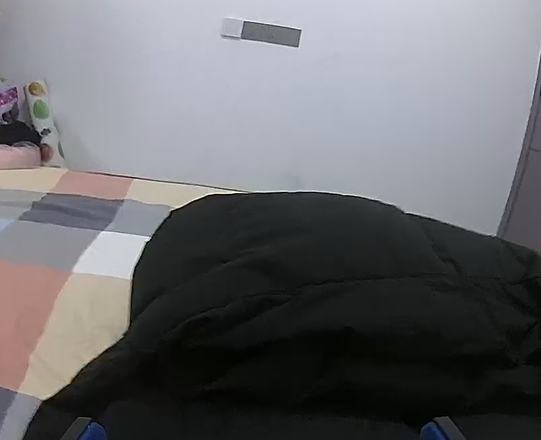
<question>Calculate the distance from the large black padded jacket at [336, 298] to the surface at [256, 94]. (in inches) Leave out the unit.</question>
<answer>66.5</answer>
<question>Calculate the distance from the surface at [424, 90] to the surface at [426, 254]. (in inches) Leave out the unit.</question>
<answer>69.2</answer>
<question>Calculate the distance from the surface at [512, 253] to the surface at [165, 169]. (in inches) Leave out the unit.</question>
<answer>69.2</answer>
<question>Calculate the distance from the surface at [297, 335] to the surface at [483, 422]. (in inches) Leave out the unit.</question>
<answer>7.4</answer>
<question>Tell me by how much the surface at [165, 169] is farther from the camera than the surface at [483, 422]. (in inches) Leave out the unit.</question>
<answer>64.7</answer>
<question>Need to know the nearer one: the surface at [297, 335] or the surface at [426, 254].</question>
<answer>surface at [297, 335]</answer>
